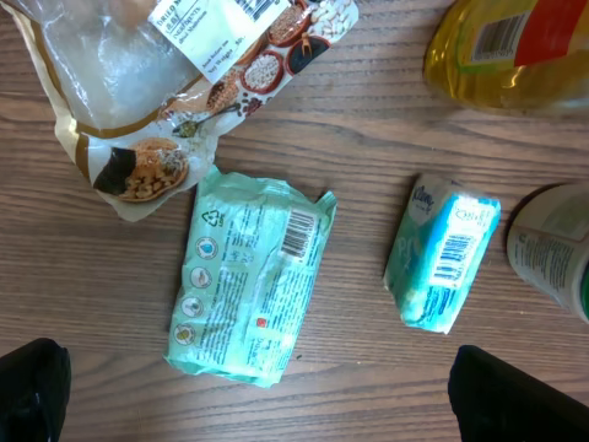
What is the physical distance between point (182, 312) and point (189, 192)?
70 mm

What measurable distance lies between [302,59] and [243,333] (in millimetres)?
153

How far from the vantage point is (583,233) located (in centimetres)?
20.6

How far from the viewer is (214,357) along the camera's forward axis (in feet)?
0.770

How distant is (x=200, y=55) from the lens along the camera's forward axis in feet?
0.571

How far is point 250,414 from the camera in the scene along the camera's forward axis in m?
0.283

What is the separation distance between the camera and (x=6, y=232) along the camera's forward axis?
0.223 meters

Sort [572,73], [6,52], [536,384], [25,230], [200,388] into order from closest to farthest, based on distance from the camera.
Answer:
[536,384] < [572,73] < [6,52] < [25,230] < [200,388]

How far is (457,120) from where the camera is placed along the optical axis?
0.233 metres

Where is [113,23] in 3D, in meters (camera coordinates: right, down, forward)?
(-0.080, -0.088, 0.169)

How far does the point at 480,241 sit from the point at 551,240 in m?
0.050

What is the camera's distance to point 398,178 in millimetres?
240

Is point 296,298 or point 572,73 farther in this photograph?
point 296,298

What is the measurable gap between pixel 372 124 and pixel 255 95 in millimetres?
75

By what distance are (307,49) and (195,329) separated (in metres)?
0.162

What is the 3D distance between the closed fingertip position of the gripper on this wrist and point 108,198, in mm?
118

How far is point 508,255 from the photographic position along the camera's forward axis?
261 mm

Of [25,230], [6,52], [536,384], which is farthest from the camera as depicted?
[25,230]

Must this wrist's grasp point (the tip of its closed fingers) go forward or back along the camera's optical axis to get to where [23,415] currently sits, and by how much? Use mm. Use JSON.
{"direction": "back", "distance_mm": 18}

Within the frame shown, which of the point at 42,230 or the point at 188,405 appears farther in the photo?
the point at 188,405

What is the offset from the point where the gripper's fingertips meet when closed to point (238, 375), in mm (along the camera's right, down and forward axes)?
(-24, 61, 147)

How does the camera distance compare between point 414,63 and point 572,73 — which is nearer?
point 572,73

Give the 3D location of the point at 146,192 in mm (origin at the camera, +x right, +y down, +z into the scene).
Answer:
(-70, -14, 182)

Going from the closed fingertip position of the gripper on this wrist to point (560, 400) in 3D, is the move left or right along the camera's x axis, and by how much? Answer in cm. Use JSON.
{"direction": "right", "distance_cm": 5.5}

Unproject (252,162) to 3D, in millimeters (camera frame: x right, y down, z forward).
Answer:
(-25, -33, 227)

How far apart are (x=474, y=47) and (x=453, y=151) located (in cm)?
7.2

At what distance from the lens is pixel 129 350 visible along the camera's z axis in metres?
0.257
